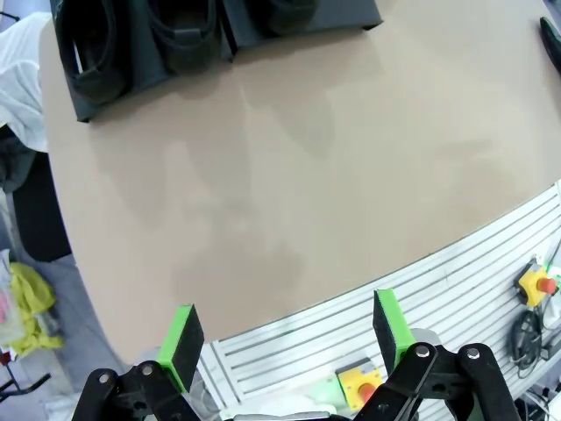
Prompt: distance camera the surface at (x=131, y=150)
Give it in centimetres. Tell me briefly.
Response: The surface at (x=131, y=150) is at a depth of 39 cm.

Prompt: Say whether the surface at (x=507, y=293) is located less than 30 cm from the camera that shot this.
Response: nope

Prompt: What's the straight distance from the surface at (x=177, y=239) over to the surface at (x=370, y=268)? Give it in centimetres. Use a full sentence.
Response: In the real scene, the surface at (x=177, y=239) and the surface at (x=370, y=268) are separated by 27 cm, point to point.

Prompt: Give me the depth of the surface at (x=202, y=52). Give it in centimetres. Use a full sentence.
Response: The distance between the lens and the surface at (x=202, y=52) is 28 cm.

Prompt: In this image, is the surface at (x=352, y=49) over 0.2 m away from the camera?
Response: yep

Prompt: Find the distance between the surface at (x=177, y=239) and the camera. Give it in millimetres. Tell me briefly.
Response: The surface at (x=177, y=239) is at a depth of 403 mm.

